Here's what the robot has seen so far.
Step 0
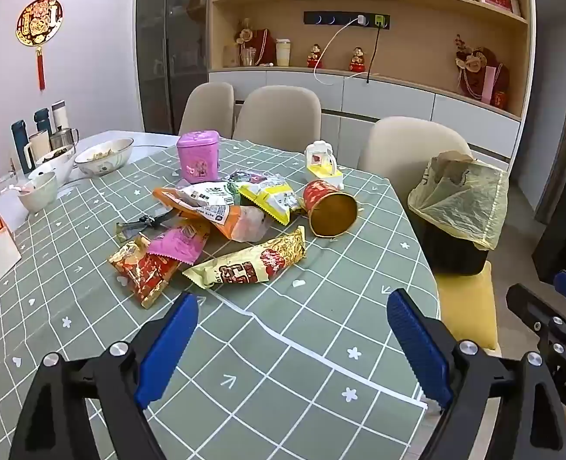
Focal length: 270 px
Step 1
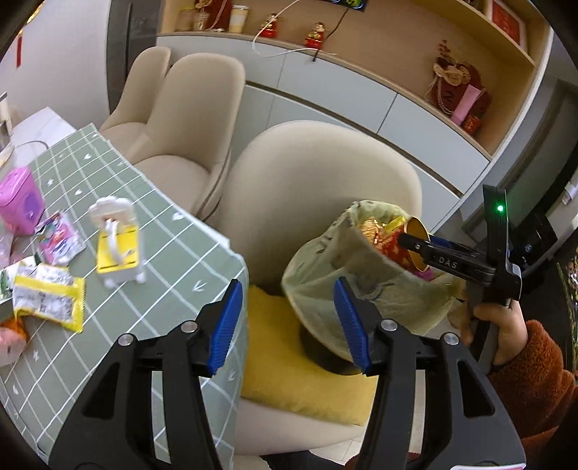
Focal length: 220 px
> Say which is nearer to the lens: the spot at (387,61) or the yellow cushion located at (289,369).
yellow cushion located at (289,369)
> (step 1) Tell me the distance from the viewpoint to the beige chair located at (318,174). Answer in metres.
0.341
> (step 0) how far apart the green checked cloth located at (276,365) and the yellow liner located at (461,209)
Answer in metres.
0.506
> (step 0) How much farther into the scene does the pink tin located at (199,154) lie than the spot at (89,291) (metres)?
0.198
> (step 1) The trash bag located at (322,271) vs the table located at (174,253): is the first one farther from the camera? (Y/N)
Y
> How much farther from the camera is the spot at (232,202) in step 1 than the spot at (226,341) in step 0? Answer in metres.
0.076
